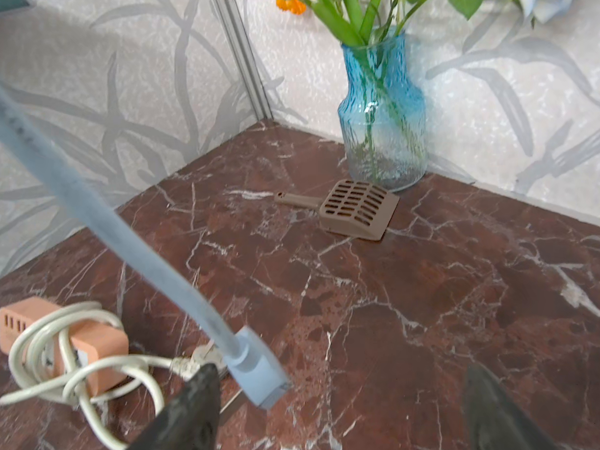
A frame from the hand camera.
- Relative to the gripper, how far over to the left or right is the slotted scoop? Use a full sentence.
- I need to move sideways to line up with the slotted scoop, and the move is 0.9 inches to the right.
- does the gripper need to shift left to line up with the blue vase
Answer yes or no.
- No
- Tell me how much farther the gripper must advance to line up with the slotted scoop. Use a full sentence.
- In the gripper's forward direction, the gap from the tips to the slotted scoop measures 12.9 inches.
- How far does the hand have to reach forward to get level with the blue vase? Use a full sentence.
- In the gripper's forward direction, the gap from the tips to the blue vase measures 14.9 inches.
